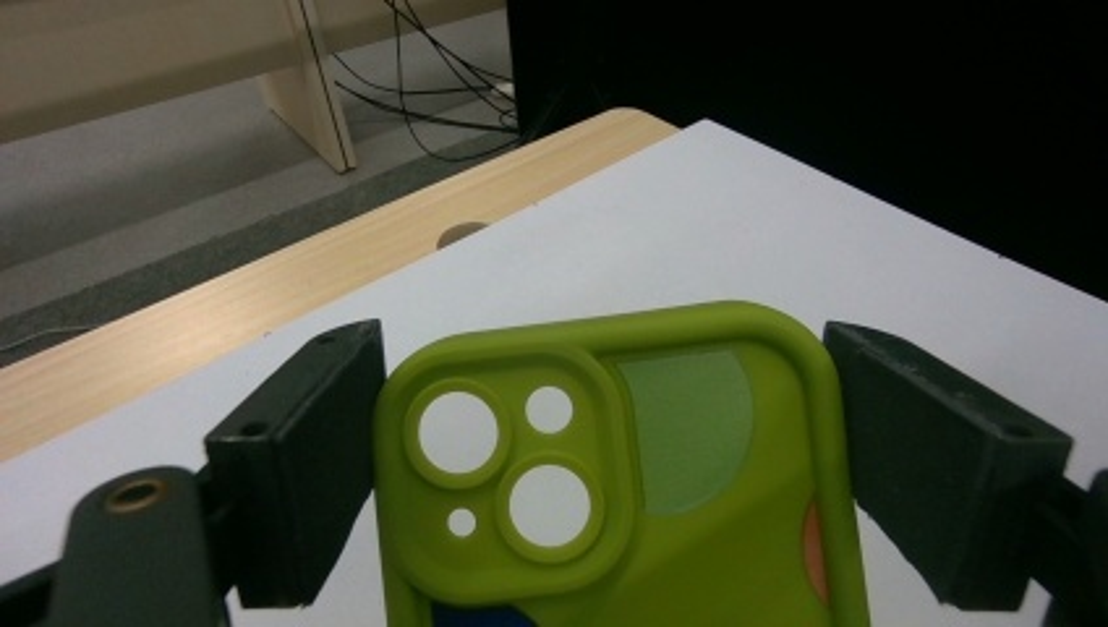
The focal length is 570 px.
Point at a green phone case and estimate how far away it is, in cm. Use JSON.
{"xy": [610, 450], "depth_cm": 8.6}
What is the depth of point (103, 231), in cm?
148.2
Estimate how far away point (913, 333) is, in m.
0.33
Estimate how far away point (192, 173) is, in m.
1.67
